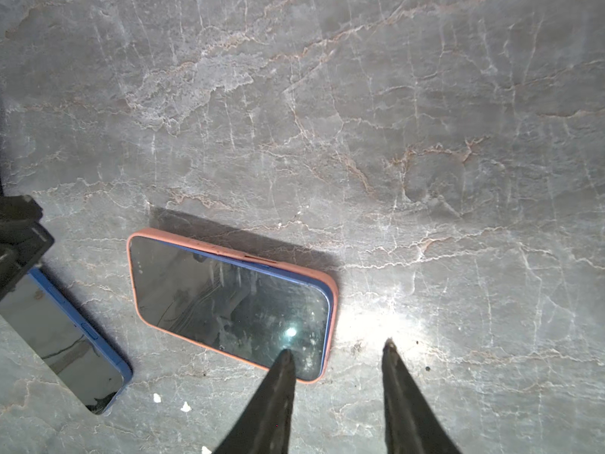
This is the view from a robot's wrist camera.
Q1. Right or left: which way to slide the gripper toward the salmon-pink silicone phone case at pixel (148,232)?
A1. Relative to the gripper, the salmon-pink silicone phone case is on the left.

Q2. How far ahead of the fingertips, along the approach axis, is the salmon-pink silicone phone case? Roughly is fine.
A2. Depth-wise, along the approach, the salmon-pink silicone phone case lies in front of the fingers by 91mm.

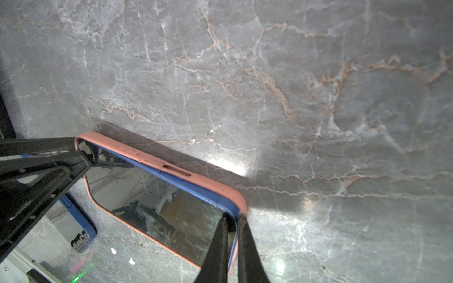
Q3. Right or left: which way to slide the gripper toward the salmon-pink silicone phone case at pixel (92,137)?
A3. Relative to the gripper, the salmon-pink silicone phone case is on the left.

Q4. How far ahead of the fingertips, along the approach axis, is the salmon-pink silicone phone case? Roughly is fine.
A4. Depth-wise, along the approach, the salmon-pink silicone phone case lies in front of the fingers by 52mm.

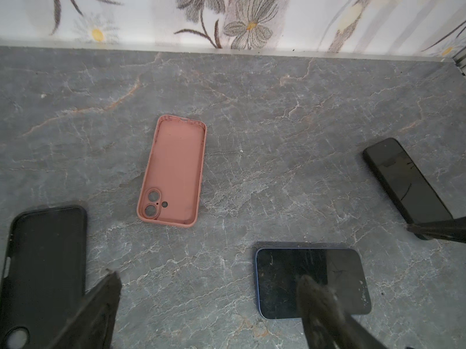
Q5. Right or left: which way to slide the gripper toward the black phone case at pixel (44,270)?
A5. Relative to the gripper, the black phone case at pixel (44,270) is on the left.

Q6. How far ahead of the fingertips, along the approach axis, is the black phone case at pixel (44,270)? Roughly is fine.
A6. Depth-wise, along the approach, the black phone case at pixel (44,270) lies in front of the fingers by 83mm.

